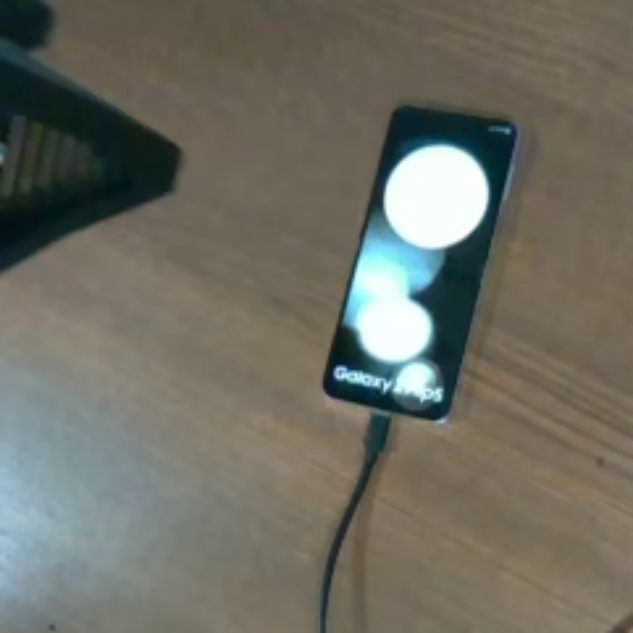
Q: How far should the jaws open to grab the phone? Answer in millimeters.
A: Close to 70 mm.
